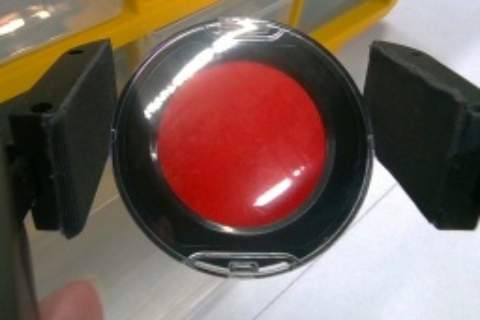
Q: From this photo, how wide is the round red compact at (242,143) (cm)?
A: Maybe 5.6 cm.
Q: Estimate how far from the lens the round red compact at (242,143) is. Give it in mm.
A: The camera is 89 mm from the round red compact at (242,143).
